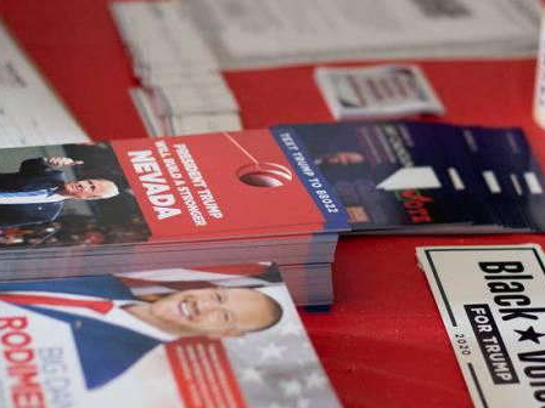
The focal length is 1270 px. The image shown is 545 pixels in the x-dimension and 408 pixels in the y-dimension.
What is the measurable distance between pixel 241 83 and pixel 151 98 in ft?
0.29

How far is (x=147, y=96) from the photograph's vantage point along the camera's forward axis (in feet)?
3.61

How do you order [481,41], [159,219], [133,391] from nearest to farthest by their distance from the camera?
1. [133,391]
2. [159,219]
3. [481,41]

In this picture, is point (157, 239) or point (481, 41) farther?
point (481, 41)

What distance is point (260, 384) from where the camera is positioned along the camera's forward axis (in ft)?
2.18

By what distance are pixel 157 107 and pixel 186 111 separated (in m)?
0.03

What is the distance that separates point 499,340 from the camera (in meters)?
0.78

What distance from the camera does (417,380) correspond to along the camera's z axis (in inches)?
29.7

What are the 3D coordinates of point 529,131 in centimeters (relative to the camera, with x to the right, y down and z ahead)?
(22, -6, 106)

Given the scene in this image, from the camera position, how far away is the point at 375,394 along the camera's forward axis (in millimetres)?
742

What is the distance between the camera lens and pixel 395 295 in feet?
2.74

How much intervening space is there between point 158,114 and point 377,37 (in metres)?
0.27

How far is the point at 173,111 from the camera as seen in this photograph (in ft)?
3.50

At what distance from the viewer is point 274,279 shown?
76 cm

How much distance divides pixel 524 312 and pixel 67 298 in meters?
0.29

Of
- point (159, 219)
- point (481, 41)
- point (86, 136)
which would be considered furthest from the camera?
point (481, 41)

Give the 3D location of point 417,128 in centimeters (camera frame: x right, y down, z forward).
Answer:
(12, -6, 103)

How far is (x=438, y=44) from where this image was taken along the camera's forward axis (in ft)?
3.99

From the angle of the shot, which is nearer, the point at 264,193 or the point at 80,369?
the point at 80,369

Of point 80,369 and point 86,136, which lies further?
point 86,136

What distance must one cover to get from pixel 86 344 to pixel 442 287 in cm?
26

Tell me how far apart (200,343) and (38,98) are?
1.44ft

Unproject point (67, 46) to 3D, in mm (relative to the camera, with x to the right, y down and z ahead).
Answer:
(-192, -148, 1197)
